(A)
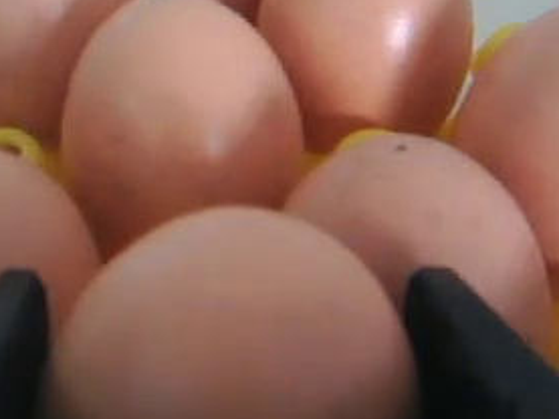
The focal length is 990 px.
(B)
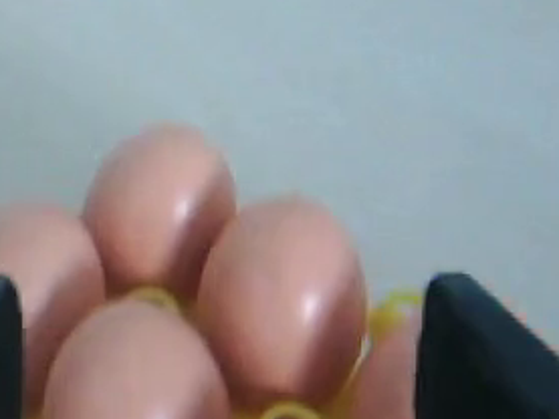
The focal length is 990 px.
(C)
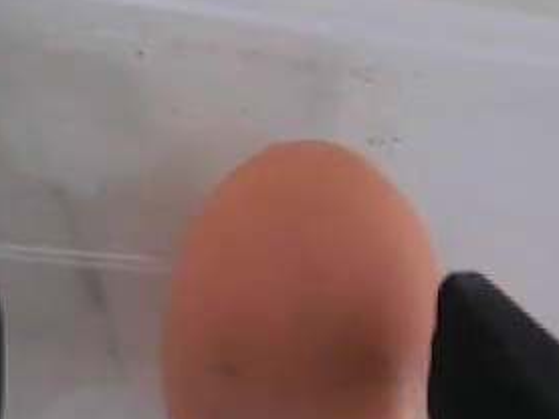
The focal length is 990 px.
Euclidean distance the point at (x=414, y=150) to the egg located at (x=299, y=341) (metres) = 0.06
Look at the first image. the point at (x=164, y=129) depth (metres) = 0.15
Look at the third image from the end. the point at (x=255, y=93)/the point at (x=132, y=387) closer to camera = point at (x=132, y=387)
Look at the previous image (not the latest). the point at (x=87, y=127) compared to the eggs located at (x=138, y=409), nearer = eggs located at (x=138, y=409)
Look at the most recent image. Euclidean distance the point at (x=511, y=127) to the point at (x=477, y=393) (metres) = 0.09
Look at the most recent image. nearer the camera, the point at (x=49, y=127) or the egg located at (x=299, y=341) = egg located at (x=299, y=341)
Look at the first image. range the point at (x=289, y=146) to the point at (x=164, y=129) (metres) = 0.02
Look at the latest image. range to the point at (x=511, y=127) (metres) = 0.19
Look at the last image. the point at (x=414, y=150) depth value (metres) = 0.18
